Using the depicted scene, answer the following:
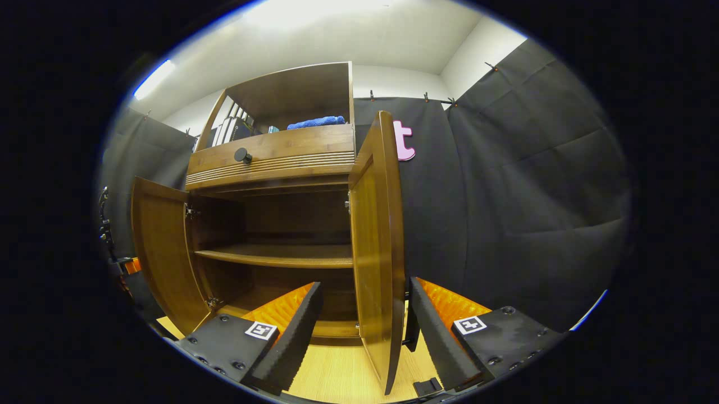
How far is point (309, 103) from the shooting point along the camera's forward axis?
25.76 inches

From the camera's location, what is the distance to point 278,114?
0.709 m

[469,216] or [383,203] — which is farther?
[469,216]

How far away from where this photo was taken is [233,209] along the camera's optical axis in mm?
605

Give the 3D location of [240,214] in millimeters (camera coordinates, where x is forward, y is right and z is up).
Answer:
(646, -512, -40)

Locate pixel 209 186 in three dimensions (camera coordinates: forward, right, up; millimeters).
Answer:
(340, -391, 58)

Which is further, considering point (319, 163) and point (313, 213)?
point (313, 213)

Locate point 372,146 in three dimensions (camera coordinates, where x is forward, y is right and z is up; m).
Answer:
(0.151, 0.010, 0.061)

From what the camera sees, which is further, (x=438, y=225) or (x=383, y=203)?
(x=438, y=225)

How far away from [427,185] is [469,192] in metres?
0.276

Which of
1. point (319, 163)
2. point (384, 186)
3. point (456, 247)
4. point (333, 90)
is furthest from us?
point (456, 247)

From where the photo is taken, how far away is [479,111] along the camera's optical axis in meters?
0.760

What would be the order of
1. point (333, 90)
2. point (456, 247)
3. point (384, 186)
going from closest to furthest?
point (384, 186) < point (333, 90) < point (456, 247)

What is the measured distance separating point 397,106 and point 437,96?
392 mm

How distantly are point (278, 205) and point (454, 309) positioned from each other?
71.1cm

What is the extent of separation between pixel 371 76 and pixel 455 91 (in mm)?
666

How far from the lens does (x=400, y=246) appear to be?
0.113m

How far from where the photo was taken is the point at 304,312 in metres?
0.093

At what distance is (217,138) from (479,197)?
123.8cm

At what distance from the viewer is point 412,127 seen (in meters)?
0.937

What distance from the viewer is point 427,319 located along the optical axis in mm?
84

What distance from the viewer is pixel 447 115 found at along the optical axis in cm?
100.5

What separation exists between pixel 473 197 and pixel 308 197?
862mm
